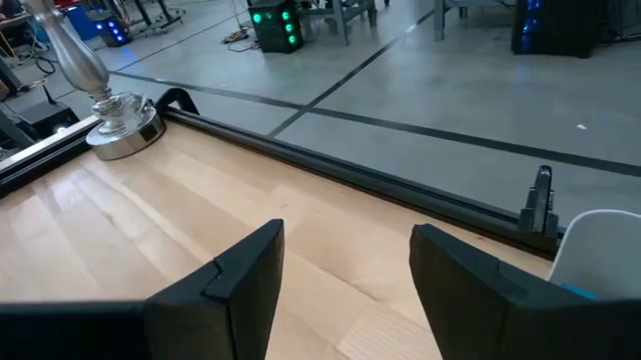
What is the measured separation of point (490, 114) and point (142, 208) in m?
1.91

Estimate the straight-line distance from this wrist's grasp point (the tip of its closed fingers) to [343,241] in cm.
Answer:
20.6

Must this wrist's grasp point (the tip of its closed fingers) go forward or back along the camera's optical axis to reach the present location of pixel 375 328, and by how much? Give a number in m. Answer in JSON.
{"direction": "forward", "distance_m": 0.132}

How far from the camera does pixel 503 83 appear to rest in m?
2.06

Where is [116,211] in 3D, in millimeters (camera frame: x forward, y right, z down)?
(436, -272, 46)

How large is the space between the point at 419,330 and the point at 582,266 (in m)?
0.11

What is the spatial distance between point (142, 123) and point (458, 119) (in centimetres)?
174.6

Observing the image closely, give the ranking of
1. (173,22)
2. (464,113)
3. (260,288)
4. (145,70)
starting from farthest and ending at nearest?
(173,22) → (145,70) → (464,113) → (260,288)

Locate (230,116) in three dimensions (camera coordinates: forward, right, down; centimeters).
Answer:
(258.6, -69.9, -48.6)

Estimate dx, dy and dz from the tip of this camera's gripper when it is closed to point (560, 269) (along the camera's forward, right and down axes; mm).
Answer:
(78, 130, 35)

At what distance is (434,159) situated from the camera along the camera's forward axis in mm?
1663

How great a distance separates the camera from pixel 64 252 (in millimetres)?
394

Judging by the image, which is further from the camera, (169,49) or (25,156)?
(169,49)

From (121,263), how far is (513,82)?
233.4cm

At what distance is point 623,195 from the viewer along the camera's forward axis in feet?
4.12

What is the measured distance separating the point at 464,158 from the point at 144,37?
5988 millimetres

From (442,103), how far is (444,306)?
2.17m

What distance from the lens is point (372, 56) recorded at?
2887mm

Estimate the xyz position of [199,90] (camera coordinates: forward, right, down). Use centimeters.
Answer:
(320.3, -117.4, -86.0)

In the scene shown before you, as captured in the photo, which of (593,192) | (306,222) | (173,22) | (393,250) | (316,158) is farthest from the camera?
(173,22)

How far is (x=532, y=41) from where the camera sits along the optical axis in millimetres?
2249

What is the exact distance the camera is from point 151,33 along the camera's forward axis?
568.4cm

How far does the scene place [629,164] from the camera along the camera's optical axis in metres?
1.36

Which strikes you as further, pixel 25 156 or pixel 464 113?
pixel 464 113

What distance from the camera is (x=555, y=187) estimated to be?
1360 millimetres

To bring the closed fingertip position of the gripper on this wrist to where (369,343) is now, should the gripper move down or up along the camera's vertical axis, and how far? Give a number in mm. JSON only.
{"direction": "down", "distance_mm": 101}

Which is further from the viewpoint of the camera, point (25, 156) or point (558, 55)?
point (558, 55)
